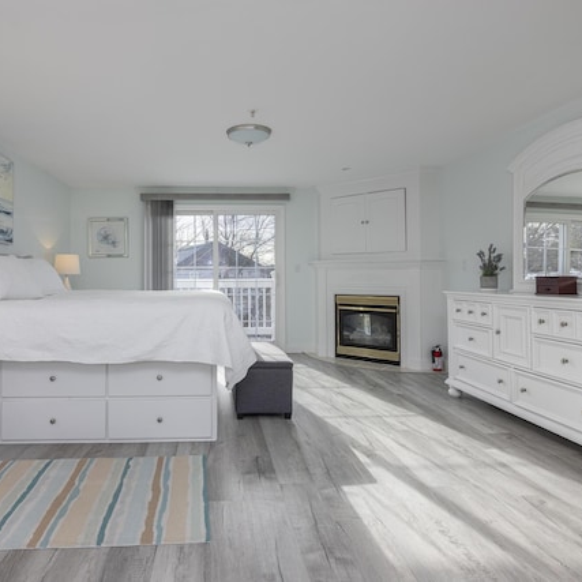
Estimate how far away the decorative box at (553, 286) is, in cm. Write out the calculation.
Endpoints: (534, 285), (577, 285)
Real span ≈ 28.3 cm
Span in pixels = 577 - 534 = 43 px
Focal length ≈ 400 px
Distance from the camera = focal length × real span / span in pixels = 400 × 28.3 / 43 = 263.3 cm
